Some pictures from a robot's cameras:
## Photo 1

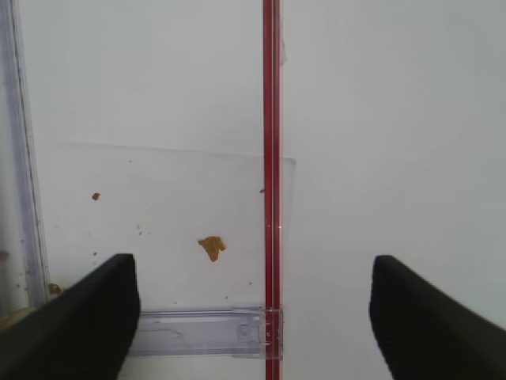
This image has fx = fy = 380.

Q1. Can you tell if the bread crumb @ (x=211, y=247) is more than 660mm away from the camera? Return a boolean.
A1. False

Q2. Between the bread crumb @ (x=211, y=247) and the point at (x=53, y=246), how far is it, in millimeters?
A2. Approximately 107mm

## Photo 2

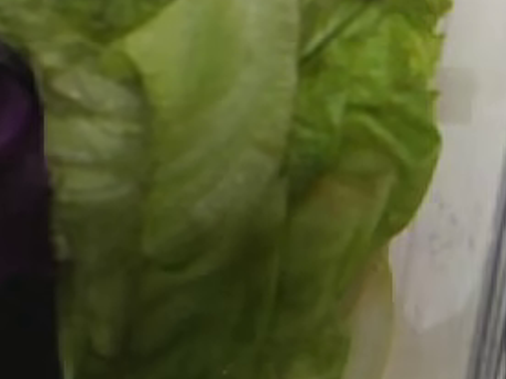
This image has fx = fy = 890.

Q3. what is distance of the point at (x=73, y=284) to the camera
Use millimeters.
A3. Approximately 152mm

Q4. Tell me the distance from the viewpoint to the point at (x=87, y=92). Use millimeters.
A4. Approximately 133mm

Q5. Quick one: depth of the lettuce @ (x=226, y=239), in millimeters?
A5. Approximately 140mm

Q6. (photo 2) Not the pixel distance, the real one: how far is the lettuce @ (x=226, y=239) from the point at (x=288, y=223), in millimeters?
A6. Approximately 10mm

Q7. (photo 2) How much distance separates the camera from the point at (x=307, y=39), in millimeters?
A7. Approximately 142mm

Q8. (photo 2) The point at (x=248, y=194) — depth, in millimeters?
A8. Approximately 138mm

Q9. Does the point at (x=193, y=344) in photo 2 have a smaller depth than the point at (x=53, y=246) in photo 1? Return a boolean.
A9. True

